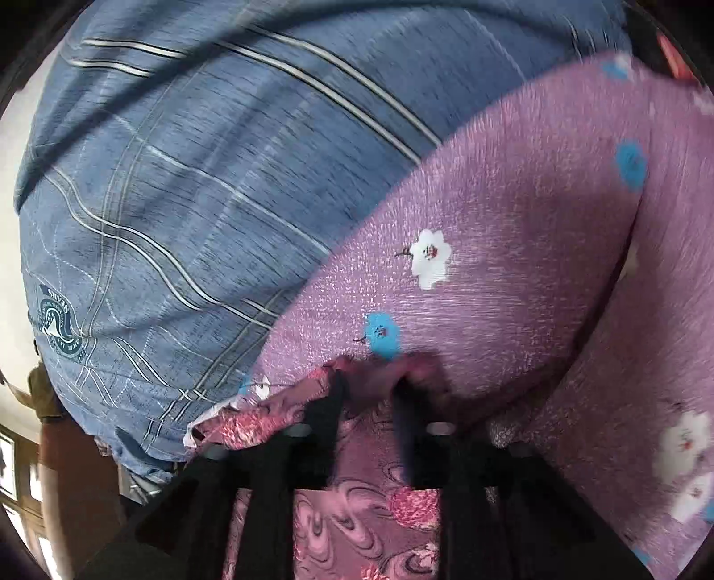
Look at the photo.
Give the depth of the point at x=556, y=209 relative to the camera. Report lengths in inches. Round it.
4 in
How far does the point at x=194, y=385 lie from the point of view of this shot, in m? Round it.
0.24 m
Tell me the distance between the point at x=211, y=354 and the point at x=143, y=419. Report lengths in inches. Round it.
11 in
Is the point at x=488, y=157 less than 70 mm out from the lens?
no
